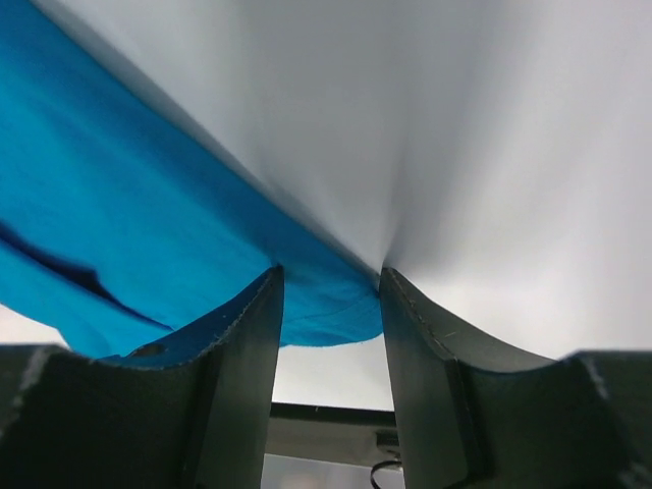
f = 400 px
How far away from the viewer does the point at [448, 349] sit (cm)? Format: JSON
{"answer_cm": 7.5}

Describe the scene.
A piece of blue fabric lies across a plain white surface, with one corner between two dark gripper fingers. Beyond the surface's edge at the bottom there is a grey strip and a small dark looped item that looks like a cable.

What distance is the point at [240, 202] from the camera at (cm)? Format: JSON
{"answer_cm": 13.5}

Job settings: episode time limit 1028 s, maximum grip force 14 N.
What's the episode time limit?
1028 s

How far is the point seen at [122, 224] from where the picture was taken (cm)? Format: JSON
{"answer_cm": 14.8}

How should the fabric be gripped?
Pinch its edge gently between the fingertips so it doesn't slip or snag.

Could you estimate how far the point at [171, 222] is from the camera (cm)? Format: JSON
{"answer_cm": 14.2}

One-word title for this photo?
Cloth

